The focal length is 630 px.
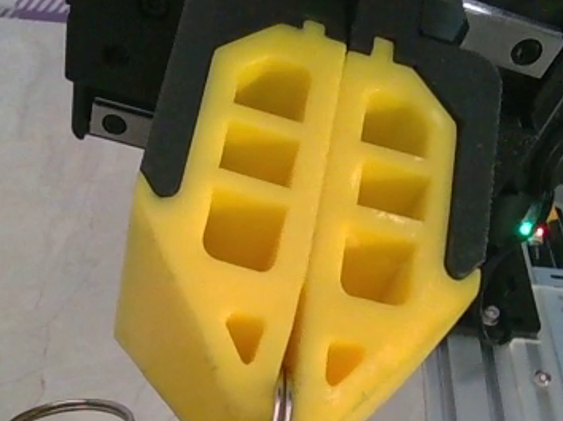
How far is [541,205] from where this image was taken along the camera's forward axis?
439mm

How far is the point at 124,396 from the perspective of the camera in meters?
0.365

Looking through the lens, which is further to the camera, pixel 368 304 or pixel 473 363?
pixel 473 363

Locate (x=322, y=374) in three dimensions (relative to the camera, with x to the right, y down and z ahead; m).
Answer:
(0.005, 0.021, 0.078)

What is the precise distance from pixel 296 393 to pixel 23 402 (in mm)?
333

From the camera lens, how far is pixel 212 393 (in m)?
0.077

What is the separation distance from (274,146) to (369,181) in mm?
15

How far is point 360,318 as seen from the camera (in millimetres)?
82

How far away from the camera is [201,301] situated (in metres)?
0.077

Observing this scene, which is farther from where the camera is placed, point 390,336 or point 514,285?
point 514,285

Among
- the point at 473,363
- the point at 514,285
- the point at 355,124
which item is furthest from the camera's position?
the point at 514,285

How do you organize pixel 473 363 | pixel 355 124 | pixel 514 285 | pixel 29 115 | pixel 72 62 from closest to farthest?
pixel 355 124 < pixel 72 62 < pixel 473 363 < pixel 514 285 < pixel 29 115

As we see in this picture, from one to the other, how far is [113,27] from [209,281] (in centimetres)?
6.7

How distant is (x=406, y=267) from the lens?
89mm

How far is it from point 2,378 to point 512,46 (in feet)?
1.140

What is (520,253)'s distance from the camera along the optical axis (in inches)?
18.51

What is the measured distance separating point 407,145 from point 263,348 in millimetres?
42

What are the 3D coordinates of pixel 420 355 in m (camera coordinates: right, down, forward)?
(0.019, 0.020, 0.087)

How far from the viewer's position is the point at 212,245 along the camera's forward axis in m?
0.089

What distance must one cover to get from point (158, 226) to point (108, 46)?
60 mm

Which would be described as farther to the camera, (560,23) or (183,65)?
(560,23)

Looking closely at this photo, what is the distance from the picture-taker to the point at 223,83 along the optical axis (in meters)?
0.092

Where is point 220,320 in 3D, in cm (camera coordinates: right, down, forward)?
(-0.8, 1.4, 7.7)
